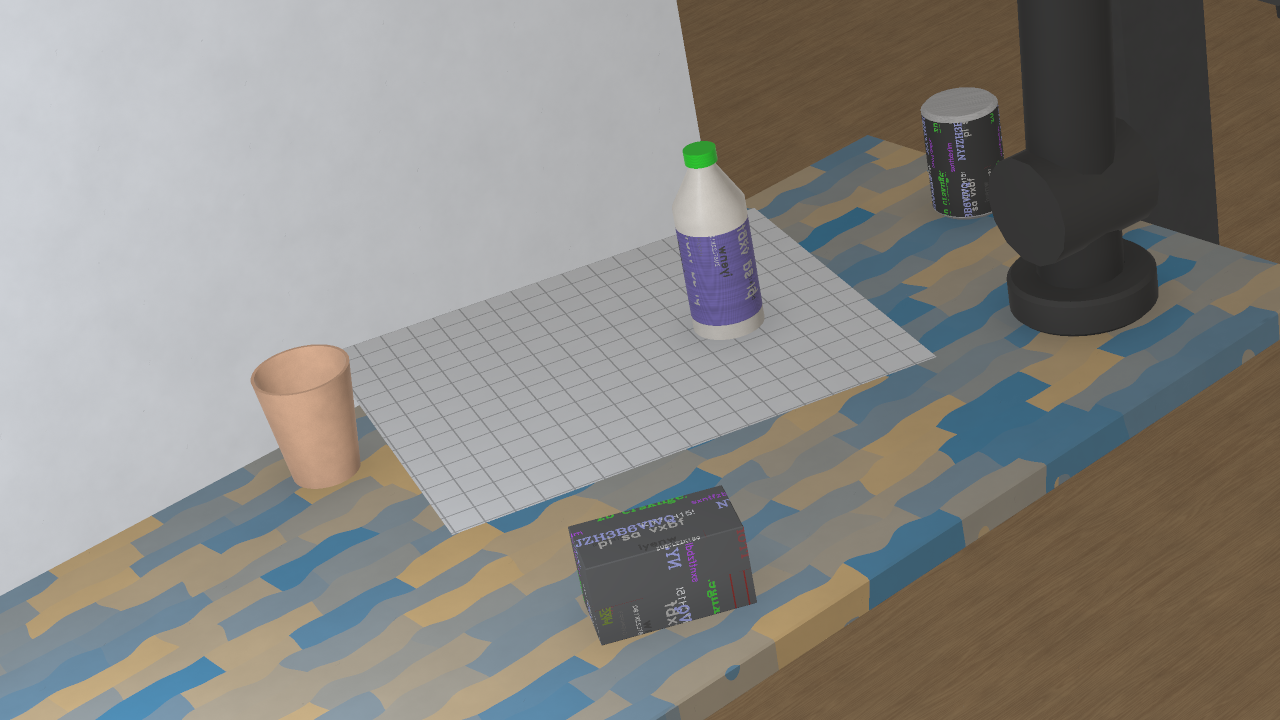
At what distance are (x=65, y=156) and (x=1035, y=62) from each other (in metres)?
0.928

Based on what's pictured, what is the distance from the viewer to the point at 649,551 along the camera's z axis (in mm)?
1943

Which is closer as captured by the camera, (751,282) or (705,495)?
(705,495)

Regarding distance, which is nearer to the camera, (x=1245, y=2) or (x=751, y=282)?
(x=751, y=282)

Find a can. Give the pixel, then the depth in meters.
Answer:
(961, 150), 2.449 meters

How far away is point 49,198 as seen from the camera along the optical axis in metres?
2.452

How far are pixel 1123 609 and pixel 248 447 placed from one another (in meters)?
1.120

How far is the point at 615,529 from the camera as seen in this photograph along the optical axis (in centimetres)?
197.8

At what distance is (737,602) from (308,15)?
89.8 centimetres

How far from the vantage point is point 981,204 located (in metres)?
2.477

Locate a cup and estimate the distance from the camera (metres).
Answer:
[311,412], 2.202 metres

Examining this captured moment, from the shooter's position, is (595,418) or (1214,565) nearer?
(595,418)

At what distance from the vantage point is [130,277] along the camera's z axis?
8.311ft

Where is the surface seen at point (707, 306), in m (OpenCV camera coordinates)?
(0.062, -0.049, 2.348)

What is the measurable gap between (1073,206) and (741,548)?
466 millimetres

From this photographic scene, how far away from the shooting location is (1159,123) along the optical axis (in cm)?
338.3

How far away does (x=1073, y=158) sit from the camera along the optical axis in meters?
2.197

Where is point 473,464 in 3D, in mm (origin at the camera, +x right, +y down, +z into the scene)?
(-145, 91, 2242)

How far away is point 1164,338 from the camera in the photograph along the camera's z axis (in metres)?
2.230
